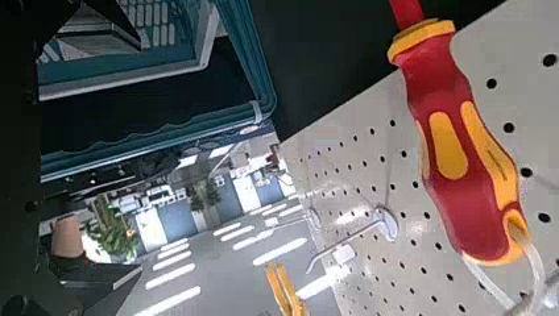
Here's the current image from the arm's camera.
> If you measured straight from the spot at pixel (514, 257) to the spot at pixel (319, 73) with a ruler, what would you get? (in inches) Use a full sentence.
The distance separating the spot at pixel (514, 257) and the spot at pixel (319, 73) is roughly 11.6 inches.
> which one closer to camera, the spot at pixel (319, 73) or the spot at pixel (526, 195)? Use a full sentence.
Between the spot at pixel (319, 73) and the spot at pixel (526, 195), the one that comes first in depth is the spot at pixel (526, 195).
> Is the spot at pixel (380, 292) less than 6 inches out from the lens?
No.
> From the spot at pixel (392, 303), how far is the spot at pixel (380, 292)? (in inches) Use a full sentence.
The straight-line distance between the spot at pixel (392, 303) and the spot at pixel (380, 292) is 0.8 inches.
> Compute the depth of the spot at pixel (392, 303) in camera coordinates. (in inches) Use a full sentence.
The distance between the lens and the spot at pixel (392, 303) is 13.4 inches.
